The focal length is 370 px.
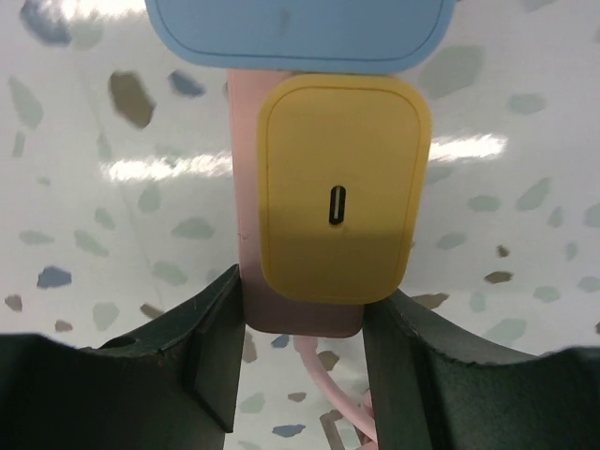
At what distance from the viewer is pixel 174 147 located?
132mm

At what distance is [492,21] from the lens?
10.6cm

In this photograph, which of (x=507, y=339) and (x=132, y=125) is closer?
(x=132, y=125)

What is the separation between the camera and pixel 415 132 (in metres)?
0.081

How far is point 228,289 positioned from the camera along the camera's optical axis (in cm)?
11.5

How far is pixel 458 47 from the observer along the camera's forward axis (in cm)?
11.0

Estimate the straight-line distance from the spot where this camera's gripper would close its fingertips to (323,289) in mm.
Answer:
49

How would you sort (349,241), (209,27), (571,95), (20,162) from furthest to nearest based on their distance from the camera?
(20,162) > (571,95) > (349,241) > (209,27)

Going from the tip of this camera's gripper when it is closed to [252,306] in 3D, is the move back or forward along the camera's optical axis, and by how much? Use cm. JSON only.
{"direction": "back", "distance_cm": 1.9}

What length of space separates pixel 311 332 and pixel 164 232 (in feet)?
0.235

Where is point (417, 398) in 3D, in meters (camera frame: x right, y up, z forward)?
(0.021, -0.032, 0.070)

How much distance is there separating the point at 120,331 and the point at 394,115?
0.168 metres

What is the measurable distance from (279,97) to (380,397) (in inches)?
3.40

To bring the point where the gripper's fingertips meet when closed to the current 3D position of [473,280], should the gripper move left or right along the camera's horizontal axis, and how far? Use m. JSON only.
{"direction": "right", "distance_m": 0.069}

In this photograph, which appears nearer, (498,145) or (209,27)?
(209,27)

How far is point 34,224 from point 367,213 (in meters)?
0.145

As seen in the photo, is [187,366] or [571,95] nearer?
[187,366]

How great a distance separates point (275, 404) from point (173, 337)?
141 mm

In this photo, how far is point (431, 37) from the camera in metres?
0.071

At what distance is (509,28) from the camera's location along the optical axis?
0.107 metres

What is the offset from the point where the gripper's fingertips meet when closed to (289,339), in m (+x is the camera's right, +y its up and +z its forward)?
(-0.007, -0.034, 0.025)

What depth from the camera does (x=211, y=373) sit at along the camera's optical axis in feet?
0.294

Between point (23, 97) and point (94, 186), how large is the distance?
3.7 cm

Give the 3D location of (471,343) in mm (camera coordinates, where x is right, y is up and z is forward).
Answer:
(32, -22, 73)

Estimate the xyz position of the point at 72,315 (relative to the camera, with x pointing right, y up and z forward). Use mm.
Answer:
(-115, -41, 178)

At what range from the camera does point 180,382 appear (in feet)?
0.227

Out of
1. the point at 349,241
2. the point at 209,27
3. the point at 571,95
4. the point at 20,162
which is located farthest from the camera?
the point at 20,162
